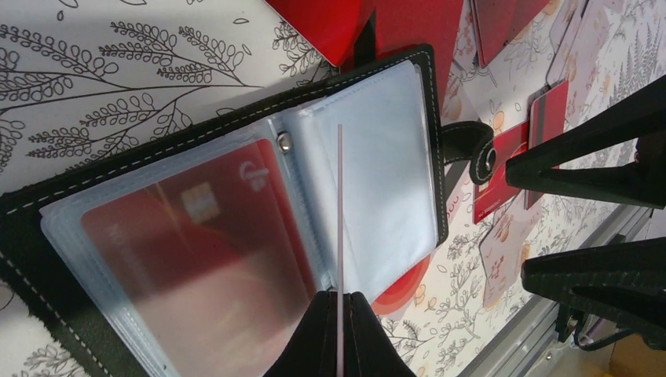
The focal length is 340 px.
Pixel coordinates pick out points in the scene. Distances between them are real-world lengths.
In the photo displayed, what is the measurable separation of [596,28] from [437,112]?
21.1 centimetres

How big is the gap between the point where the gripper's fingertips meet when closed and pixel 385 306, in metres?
0.10

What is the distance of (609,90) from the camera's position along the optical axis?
32.6 cm

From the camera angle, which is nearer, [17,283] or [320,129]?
[17,283]

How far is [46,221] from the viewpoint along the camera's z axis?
78mm

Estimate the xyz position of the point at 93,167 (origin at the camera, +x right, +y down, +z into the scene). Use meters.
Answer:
(-0.060, -0.005, 0.084)

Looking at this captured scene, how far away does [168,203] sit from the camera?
0.09 m

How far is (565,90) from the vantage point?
0.25m

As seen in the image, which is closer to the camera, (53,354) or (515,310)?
(53,354)

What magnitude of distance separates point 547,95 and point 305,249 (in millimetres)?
210

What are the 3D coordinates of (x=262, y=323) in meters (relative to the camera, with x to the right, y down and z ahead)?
(-0.026, 0.049, 0.124)

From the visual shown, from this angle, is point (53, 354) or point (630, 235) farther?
point (630, 235)

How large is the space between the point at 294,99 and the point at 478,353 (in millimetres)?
278

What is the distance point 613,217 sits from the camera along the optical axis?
18.30 inches

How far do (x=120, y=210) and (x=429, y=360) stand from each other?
22.2 centimetres

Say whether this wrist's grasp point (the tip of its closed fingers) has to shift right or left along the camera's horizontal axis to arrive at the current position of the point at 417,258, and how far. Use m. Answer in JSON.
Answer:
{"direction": "right", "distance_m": 0.040}

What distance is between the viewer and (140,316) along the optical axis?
96 millimetres

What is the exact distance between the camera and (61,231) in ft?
0.26

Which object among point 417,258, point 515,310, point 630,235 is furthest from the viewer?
point 630,235

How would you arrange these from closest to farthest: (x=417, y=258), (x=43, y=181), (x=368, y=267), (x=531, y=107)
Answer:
(x=43, y=181), (x=368, y=267), (x=417, y=258), (x=531, y=107)

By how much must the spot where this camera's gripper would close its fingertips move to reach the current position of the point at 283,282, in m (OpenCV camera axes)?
(-0.021, 0.000, 0.029)

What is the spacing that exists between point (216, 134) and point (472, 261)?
7.89 inches

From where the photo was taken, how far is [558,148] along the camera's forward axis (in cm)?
15.1

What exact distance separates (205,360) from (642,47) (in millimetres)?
484

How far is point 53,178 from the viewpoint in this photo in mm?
80

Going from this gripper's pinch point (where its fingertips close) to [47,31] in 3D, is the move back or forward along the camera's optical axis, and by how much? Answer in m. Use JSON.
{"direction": "back", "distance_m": 0.018}

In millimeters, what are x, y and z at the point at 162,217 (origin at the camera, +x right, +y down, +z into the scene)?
(-47, 8, 93)
